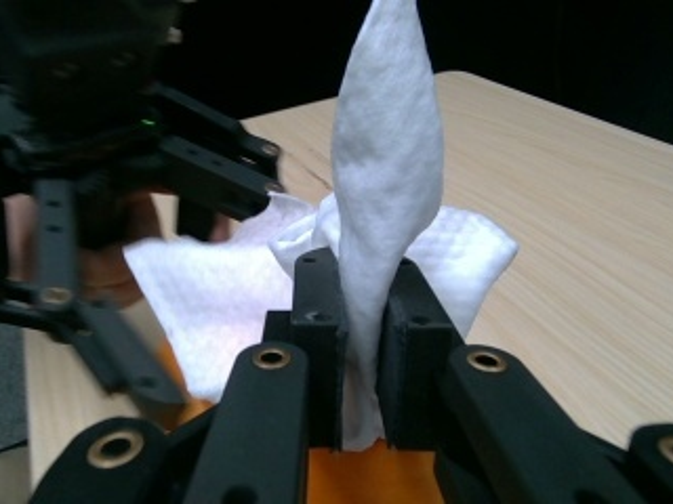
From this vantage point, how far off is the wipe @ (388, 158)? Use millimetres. Estimated at 73 millimetres.
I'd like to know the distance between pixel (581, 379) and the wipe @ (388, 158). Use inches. About 9.5 inches apart.
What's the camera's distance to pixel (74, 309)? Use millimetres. It's about 123 millimetres away.
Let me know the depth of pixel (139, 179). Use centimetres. 17.2 centimetres from the camera.
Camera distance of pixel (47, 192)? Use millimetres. Looks like 141 millimetres.
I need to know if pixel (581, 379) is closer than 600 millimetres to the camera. yes
